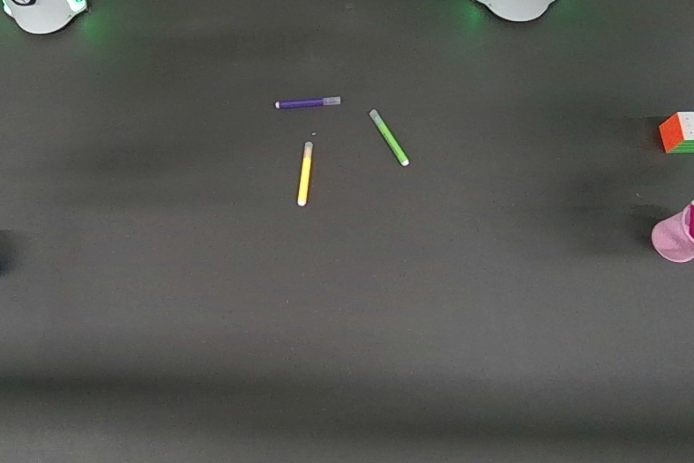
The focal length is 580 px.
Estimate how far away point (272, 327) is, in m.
1.03
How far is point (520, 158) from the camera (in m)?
1.11
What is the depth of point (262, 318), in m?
1.03
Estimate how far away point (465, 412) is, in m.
0.96
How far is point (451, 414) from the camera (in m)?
0.96
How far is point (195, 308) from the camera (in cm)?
104.6
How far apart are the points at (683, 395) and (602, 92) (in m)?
0.58
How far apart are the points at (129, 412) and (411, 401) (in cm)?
48.1
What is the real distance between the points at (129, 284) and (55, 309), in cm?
13.8
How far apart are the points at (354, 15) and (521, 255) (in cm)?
59.9
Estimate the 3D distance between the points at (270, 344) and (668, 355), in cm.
67.7
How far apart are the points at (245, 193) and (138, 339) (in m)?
0.33
